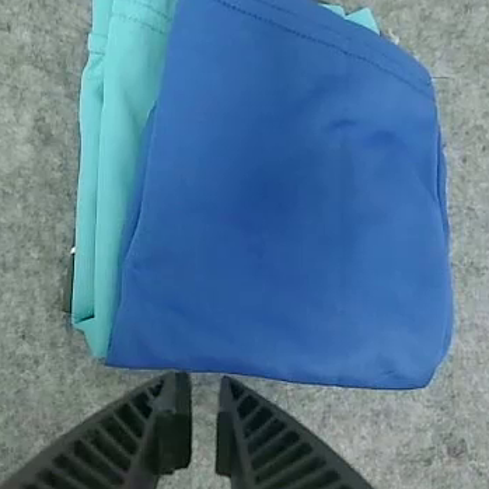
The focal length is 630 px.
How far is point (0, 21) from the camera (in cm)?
29.3
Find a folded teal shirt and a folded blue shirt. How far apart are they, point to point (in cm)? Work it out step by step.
Folded teal shirt: pixel (104, 164), depth ≈ 26.6 cm
Folded blue shirt: pixel (289, 189), depth ≈ 27.6 cm
Gap in the image plane ≈ 7.9 cm
Depth gap = 27.6 - 26.6 = 1.0 cm
Total distance = √(gap in the image plane² + depth gap²) = √(7.9² + 1.0²) = 8.0 cm
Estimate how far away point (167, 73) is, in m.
0.258
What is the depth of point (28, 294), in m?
0.290
